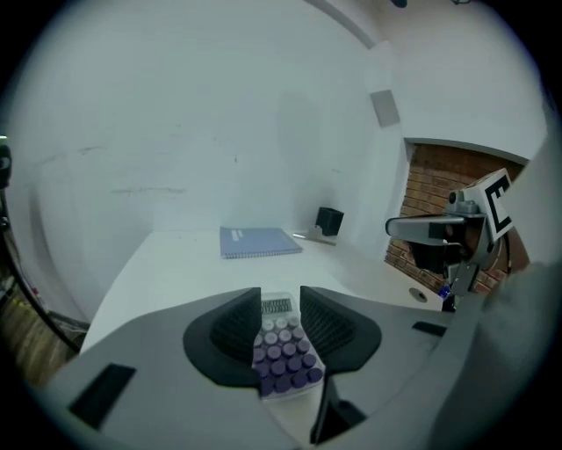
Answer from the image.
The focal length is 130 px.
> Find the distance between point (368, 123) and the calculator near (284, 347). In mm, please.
1103 mm.
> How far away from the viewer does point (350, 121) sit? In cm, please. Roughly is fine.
58 cm.
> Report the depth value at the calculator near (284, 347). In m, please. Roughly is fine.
0.13 m.
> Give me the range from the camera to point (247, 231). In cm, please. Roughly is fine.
50 cm.
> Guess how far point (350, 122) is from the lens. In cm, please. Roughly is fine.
58 cm.
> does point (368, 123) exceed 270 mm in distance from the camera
Yes.
